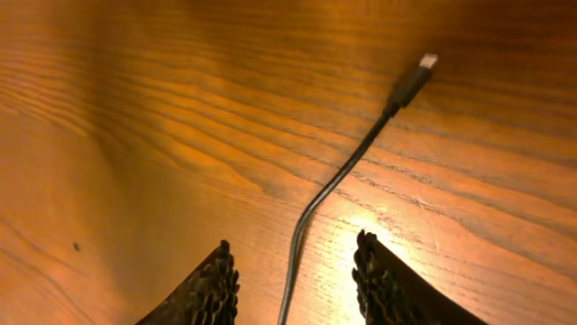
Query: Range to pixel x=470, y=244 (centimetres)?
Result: ~15.1 centimetres
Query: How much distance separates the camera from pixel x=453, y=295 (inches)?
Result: ~6.3 inches
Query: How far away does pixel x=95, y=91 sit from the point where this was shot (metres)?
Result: ~0.288 metres
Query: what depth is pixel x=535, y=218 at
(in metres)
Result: ~0.136 metres
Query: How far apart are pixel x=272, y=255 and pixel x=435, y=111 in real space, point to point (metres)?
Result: ~0.144 metres
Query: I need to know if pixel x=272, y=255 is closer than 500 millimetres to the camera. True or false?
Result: True
